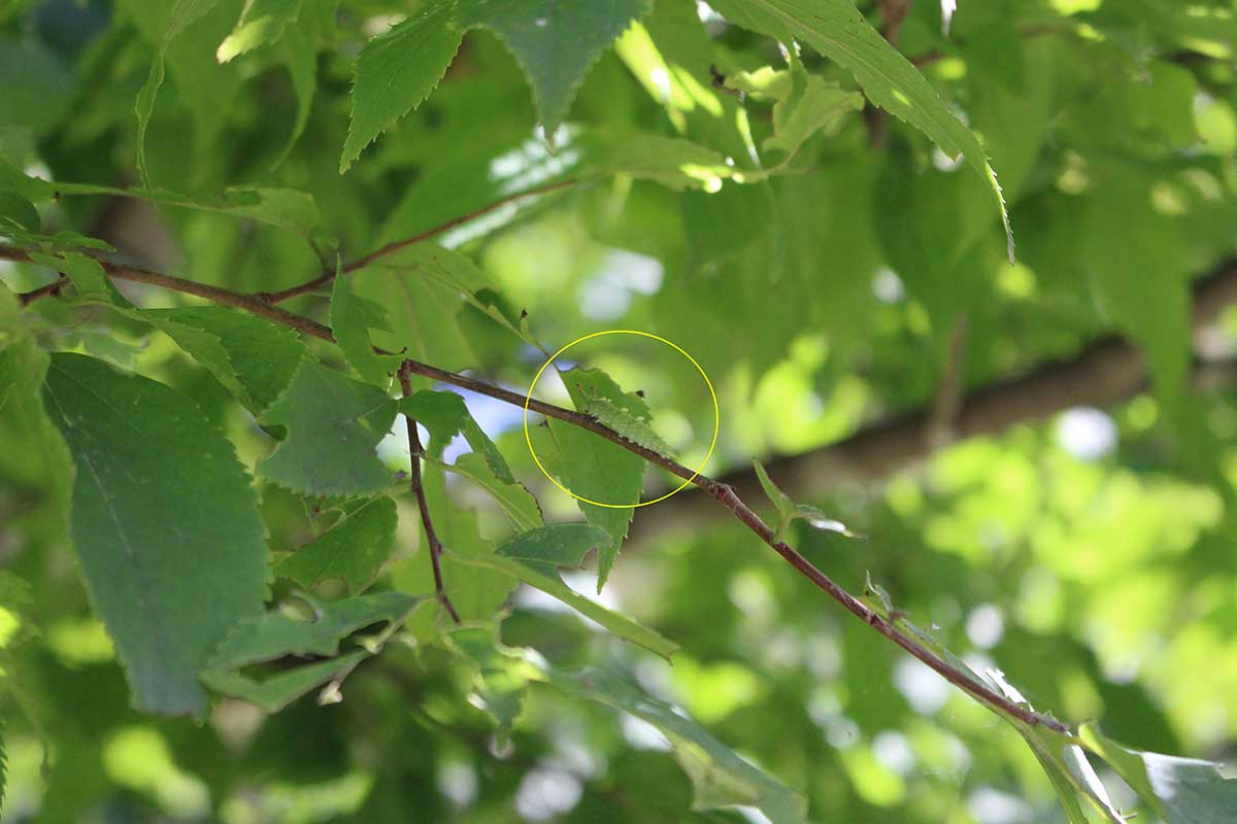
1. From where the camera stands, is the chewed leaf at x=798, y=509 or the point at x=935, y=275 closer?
The chewed leaf at x=798, y=509.
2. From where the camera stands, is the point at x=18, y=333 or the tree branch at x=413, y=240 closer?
The point at x=18, y=333.
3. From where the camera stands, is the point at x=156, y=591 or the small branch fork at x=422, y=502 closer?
The point at x=156, y=591.
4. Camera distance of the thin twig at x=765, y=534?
36.8 centimeters.
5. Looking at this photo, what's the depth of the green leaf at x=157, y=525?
34.5 centimeters.
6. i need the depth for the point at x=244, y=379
38.2 centimeters.
